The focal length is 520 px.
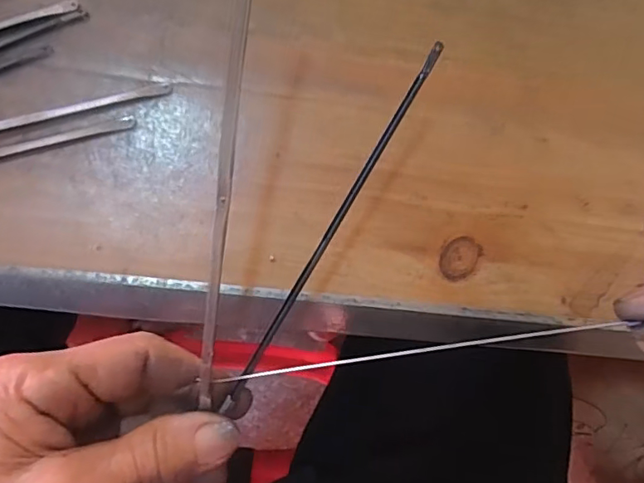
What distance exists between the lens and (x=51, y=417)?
16.3cm

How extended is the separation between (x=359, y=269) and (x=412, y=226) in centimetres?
3.0

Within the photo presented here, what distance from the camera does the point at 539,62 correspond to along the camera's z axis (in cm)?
23.6

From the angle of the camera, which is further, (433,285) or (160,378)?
(433,285)

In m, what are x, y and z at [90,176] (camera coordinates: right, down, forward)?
(-0.094, -0.027, 0.213)

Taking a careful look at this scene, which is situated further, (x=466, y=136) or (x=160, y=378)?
(x=466, y=136)

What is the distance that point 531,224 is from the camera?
0.235 m

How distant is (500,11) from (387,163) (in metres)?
0.087

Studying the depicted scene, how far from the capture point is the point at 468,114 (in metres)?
0.229

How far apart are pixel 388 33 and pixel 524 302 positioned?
0.133m

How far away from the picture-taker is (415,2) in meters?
0.227

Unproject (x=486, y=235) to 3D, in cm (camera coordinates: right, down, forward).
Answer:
(7.3, -0.3, 23.2)

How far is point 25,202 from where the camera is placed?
0.210m

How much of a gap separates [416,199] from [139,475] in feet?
0.487

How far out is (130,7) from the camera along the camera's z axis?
0.707ft

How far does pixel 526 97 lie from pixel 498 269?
7.8 cm

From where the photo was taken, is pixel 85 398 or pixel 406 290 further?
pixel 406 290

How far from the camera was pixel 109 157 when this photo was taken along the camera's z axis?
8.38 inches

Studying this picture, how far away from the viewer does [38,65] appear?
21.1 cm

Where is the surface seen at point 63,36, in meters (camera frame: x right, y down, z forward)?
(-0.105, -0.083, 0.211)
